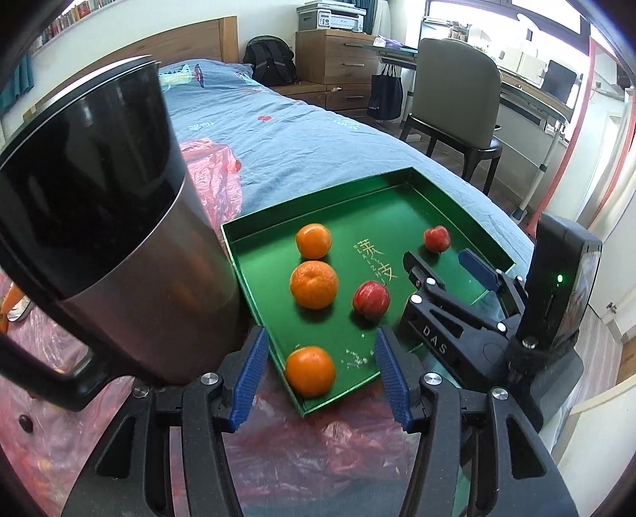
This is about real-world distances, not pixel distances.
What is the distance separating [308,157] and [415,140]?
1743 millimetres

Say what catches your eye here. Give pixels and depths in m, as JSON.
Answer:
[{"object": "big dark jug", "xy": [119, 239], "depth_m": 0.079}]

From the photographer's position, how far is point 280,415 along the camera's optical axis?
0.542 ft

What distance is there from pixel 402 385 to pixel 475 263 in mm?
183

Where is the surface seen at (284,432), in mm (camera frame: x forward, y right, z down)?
(160, -27, 129)

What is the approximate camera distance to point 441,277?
0.261 m

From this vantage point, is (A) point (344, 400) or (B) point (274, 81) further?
(B) point (274, 81)

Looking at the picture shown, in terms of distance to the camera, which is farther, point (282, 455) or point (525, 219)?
point (525, 219)

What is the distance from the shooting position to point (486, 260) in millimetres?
276

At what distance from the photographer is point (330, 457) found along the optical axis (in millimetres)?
146

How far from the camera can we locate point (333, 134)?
1.623ft

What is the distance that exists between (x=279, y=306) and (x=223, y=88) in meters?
1.180

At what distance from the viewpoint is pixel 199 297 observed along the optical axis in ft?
0.478

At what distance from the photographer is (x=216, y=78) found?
2.774 ft

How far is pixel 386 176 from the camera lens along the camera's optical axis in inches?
13.21

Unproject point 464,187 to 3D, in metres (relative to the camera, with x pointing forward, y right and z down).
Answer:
(0.375, 0.267, -0.148)

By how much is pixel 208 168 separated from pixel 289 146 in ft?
0.549

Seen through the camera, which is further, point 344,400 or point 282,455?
point 344,400
